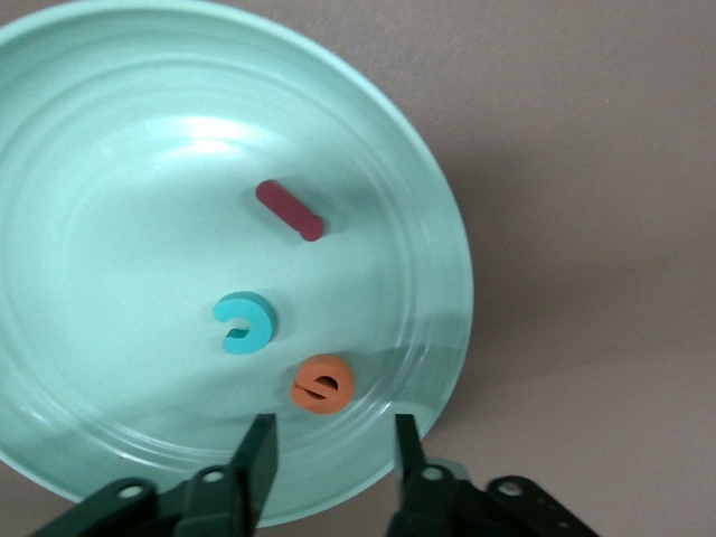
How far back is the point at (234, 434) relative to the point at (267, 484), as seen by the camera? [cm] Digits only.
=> 4.1
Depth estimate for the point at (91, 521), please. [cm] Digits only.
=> 9.6
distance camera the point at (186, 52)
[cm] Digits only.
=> 13.3
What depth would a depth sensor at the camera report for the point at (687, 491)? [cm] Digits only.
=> 22.4
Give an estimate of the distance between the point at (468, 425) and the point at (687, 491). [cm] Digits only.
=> 12.8
